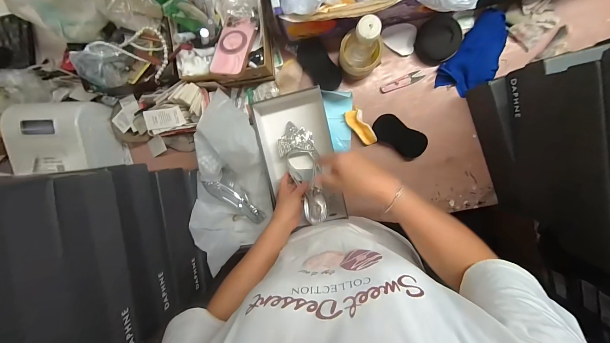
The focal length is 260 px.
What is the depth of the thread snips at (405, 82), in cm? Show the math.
Edges: (380, 91), (425, 72)
Real span across the view ≈ 11.4 cm
Apparent span = √((425 − 380)² + (91 − 72)²) = 49 px
Distance from the camera = focal length × real span ÷ apparent span = 260 × 11.4 ÷ 49 = 60.5 cm
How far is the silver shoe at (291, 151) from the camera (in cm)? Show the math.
Edges: (288, 121), (321, 222)
Real span across the view ≈ 24.7 cm
Apparent span = √((321 − 288)² + (222 − 121)²) = 106 px
Distance from the camera = focal length × real span ÷ apparent span = 260 × 24.7 ÷ 106 = 60.6 cm
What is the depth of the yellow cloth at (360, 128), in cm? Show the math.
Edges: (350, 110), (370, 145)
Real span across the view ≈ 9.6 cm
Apparent span = √((370 − 350)² + (145 − 110)²) = 40 px
Distance from the camera = focal length × real span ÷ apparent span = 260 × 9.6 ÷ 40 = 62.4 cm
